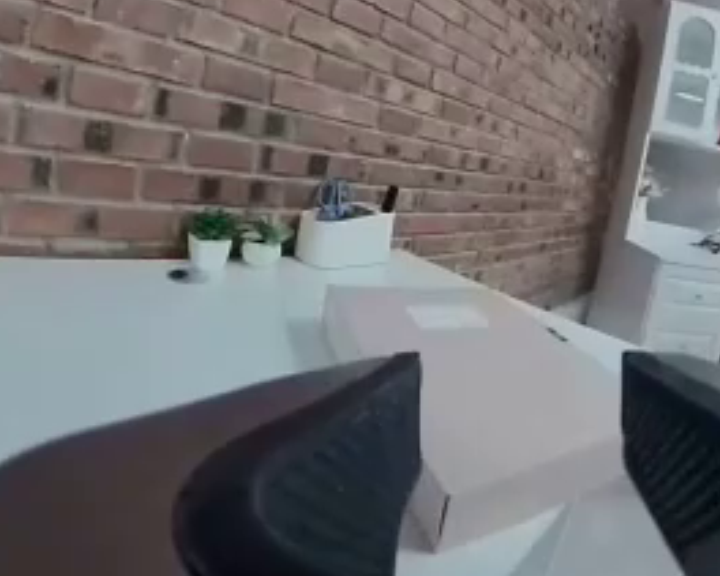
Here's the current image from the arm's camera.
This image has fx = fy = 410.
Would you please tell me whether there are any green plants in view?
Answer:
Yes, there are.
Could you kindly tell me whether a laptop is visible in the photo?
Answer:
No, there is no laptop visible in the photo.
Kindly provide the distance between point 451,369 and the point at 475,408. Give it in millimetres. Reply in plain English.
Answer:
roughly 58 mm
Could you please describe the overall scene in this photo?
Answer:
A white tabletop stands against a brick wall, with a flat, pale pinkish box resting on it between two dark gripper fingers. Two small potted plants and a white holder containing a few items sit near the back of the table. A white cabinet with drawers is visible on the right.
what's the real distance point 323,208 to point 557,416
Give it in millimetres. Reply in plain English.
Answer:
My estimate is 615 mm.
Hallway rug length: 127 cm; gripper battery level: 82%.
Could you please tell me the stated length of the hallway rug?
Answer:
The hallway rug's stated length is 127 cm.
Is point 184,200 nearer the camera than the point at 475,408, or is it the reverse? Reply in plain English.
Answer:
Going with the point at 475,408.
